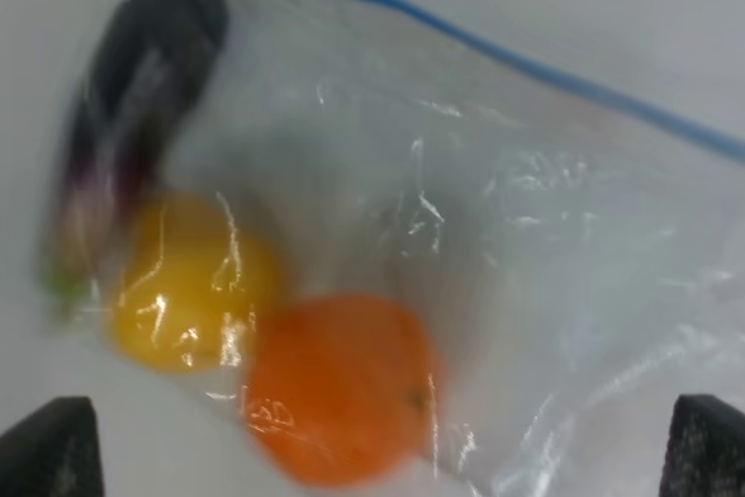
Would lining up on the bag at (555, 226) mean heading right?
Yes.
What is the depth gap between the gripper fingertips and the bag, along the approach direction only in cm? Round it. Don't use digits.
Nineteen centimetres.
